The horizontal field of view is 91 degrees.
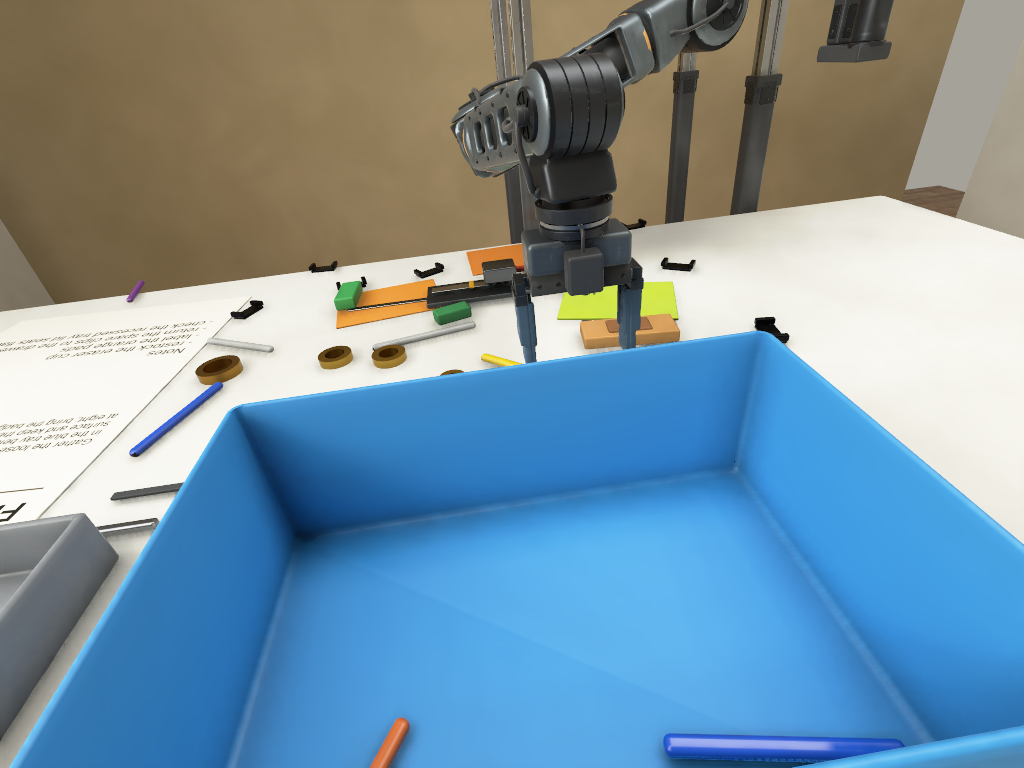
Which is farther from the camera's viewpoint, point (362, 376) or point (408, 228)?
point (408, 228)

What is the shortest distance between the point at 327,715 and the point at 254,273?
9.508 feet

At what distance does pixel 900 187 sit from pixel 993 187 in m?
1.44

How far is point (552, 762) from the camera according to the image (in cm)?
29.4

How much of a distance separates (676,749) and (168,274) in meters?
3.23

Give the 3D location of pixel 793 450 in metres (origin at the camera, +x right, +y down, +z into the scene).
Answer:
(0.211, 0.050, 0.379)

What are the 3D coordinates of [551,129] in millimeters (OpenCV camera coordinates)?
(30, -196, 389)

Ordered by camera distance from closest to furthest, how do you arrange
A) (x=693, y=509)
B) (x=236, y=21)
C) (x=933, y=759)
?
(x=933, y=759) → (x=693, y=509) → (x=236, y=21)

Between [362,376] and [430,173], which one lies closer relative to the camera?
[362,376]

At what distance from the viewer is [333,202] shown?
8.635 feet

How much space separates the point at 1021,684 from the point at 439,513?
37.7cm

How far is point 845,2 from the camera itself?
76.3 cm

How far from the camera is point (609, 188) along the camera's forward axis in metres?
0.43

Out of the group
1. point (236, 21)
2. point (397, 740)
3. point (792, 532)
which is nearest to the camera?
point (397, 740)

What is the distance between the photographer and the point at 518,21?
954 millimetres

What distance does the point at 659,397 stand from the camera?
41.9cm

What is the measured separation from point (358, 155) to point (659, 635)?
269.1 centimetres

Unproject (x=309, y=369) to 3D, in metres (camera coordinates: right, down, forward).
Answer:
(-0.291, -0.021, 0.725)

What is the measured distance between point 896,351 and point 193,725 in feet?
2.52

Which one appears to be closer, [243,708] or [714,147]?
[243,708]

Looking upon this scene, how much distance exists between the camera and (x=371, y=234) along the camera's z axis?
274.1 centimetres

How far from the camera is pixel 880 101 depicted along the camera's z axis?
267.3cm

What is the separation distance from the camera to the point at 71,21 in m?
2.13
